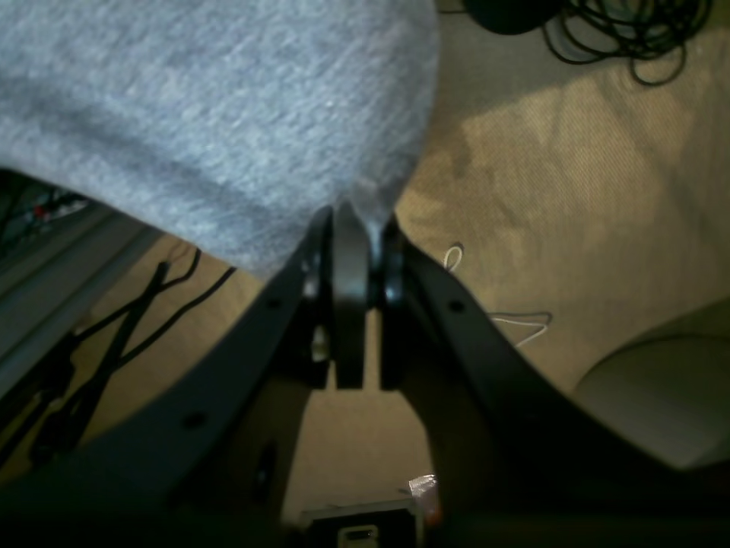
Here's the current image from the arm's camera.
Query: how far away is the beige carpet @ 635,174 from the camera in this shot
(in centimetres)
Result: 86.4 cm
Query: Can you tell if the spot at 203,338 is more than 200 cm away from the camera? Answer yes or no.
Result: no
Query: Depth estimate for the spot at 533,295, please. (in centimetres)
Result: 103.9 cm
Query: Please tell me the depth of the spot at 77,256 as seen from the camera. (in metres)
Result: 0.342 m
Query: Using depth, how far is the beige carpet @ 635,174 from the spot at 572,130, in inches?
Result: 6.9 in
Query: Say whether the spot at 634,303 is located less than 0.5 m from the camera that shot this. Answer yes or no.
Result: no
